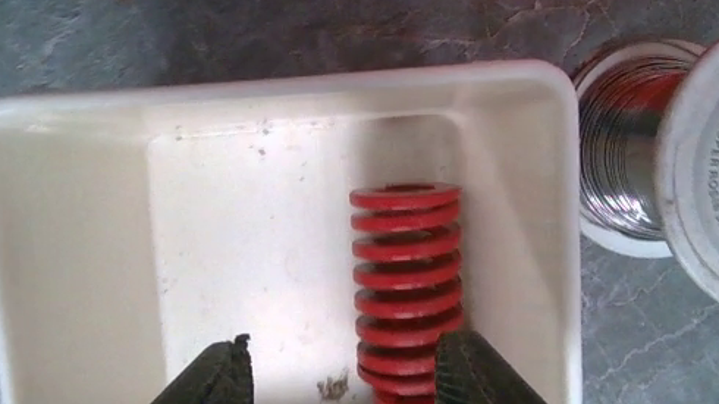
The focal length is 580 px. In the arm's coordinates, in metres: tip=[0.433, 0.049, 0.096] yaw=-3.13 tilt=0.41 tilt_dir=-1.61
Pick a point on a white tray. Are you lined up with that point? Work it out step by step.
White tray: pixel (157, 224)
Where the gripper would land: (320, 263)
Offset right in the image ≈ -0.050 m
Offset up in the image ≈ 0.013 m
Image right, in the arm's axes = (cos(yaw), sin(yaw)) = (cos(-3.13), sin(-3.13)) = (-1.000, -0.012)
Image up, in the arm's axes = (-sin(yaw), cos(yaw)) = (0.012, -1.000)
Move = offset right × image right + offset up × image up = -0.050 × (-1.000, -0.012) + 0.013 × (0.012, -1.000) = (0.050, -0.012) m
New position = tip + move = (0.433, 0.049) + (0.050, -0.012) = (0.483, 0.037) m
Distance to move = √(0.050² + (-0.012)²) = 0.051 m
Lined up (within 0.02 m)? 0.051 ≥ 0.02, so no
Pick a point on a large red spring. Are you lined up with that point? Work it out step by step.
Large red spring: pixel (408, 303)
Where the gripper would land: (320, 263)
Offset right in the image ≈ 0.023 m
Offset up in the image ≈ -0.005 m
Image right, in the arm's axes = (cos(yaw), sin(yaw)) = (cos(-3.13), sin(-3.13)) = (-1.000, -0.012)
Image up, in the arm's axes = (-sin(yaw), cos(yaw)) = (0.012, -1.000)
Move = offset right × image right + offset up × image up = 0.023 × (-1.000, -0.012) + (-0.005) × (0.012, -1.000) = (-0.023, 0.005) m
New position = tip + move = (0.433, 0.049) + (-0.023, 0.005) = (0.410, 0.054) m
Distance to move = √((-0.023)² + 0.005²) = 0.024 m
Lined up (within 0.02 m)? 0.024 ≥ 0.02, so no
